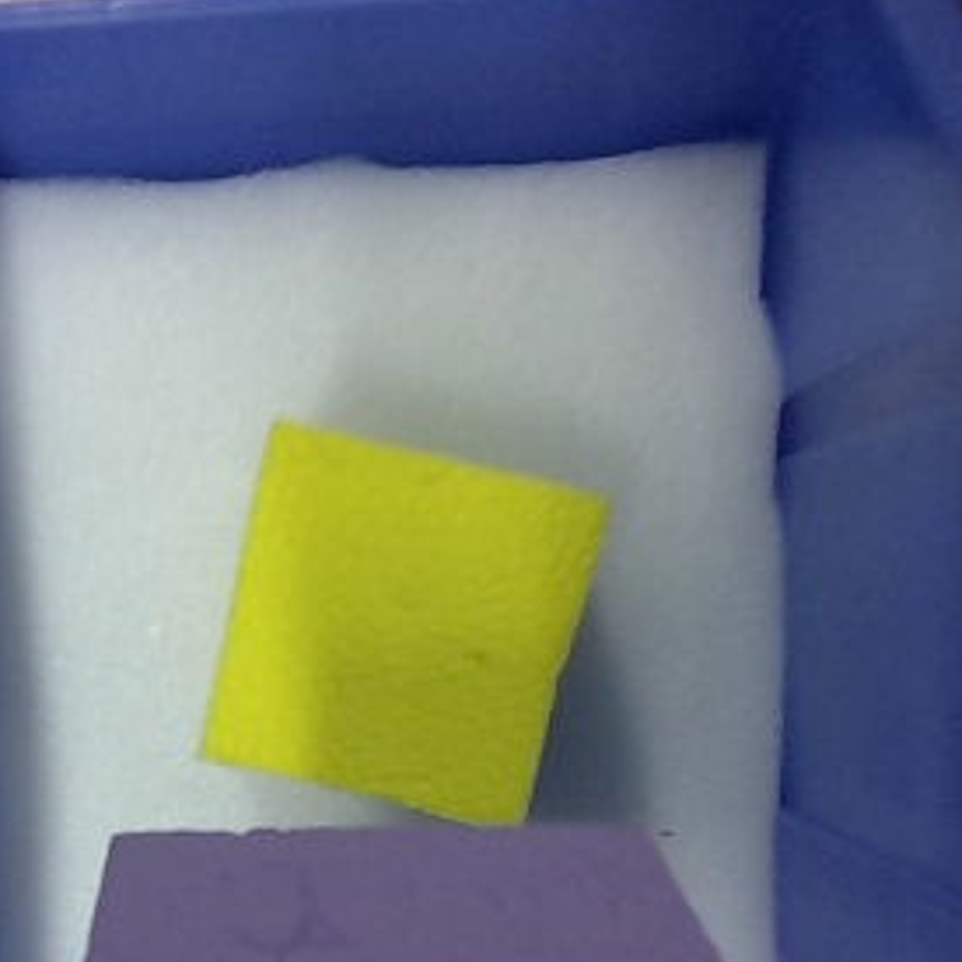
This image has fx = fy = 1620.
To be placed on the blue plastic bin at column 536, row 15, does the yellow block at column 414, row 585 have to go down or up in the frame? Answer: Up.
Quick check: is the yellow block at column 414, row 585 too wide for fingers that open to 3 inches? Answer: No.
